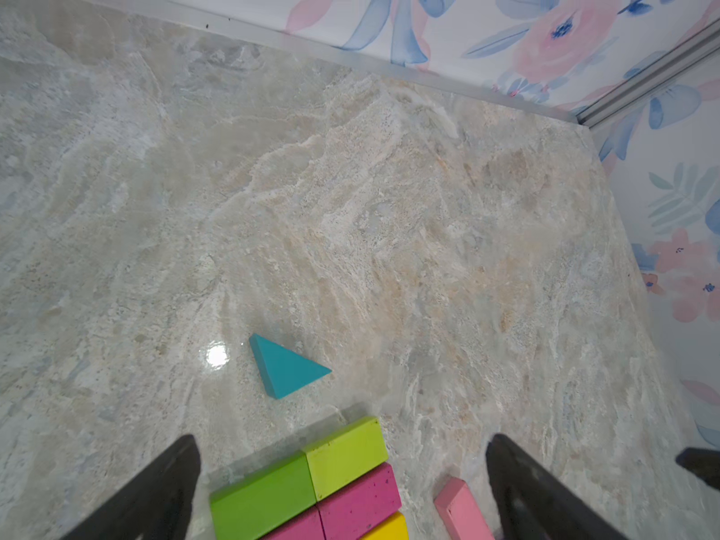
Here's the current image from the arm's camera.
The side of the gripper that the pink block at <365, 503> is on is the right.
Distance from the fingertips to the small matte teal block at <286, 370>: 113 millimetres.
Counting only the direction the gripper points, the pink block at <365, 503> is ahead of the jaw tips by 58 millimetres.
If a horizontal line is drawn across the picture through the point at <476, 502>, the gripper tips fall above it.
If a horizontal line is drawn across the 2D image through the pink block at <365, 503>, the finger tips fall above it.
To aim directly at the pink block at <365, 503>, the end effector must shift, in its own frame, down.
